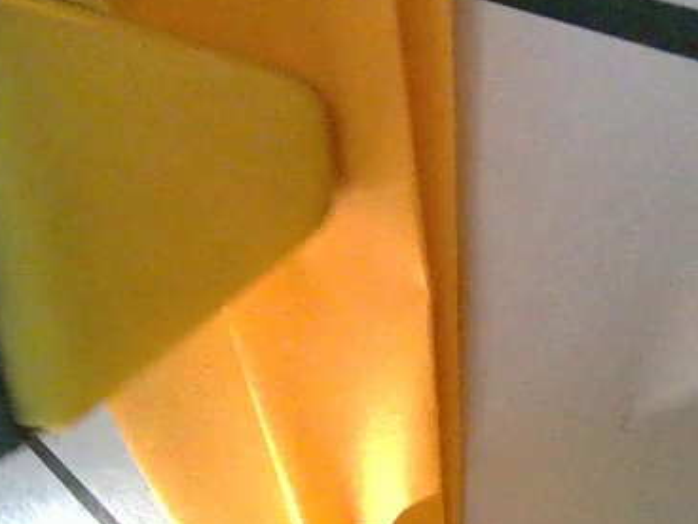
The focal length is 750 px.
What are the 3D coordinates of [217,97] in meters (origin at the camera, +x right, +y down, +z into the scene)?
(-0.012, -0.014, 0.066)

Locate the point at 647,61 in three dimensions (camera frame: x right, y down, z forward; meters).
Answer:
(0.027, -0.018, 0.069)

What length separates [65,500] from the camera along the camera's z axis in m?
0.138

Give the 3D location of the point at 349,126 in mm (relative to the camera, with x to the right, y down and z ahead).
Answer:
(0, -15, 85)

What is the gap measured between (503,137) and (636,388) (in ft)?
0.093

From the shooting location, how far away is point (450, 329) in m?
0.083

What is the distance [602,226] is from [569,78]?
0.015 meters

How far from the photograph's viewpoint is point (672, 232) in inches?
2.72

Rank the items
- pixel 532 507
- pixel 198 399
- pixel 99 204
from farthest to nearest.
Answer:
pixel 198 399, pixel 532 507, pixel 99 204

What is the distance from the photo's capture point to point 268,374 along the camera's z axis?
9.6 cm

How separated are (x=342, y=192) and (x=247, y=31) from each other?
0.024 meters

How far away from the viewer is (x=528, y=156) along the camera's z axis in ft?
0.253

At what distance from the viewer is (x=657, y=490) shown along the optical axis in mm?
71

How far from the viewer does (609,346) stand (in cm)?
7.3

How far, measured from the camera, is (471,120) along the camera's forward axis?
8.1 cm

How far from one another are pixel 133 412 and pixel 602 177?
78 millimetres

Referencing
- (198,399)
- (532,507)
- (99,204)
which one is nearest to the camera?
(99,204)

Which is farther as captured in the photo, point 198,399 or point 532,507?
point 198,399

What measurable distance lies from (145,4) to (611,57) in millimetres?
64

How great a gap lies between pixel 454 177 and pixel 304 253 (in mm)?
21

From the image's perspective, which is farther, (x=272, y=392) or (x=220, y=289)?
(x=272, y=392)

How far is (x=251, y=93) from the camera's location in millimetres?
69
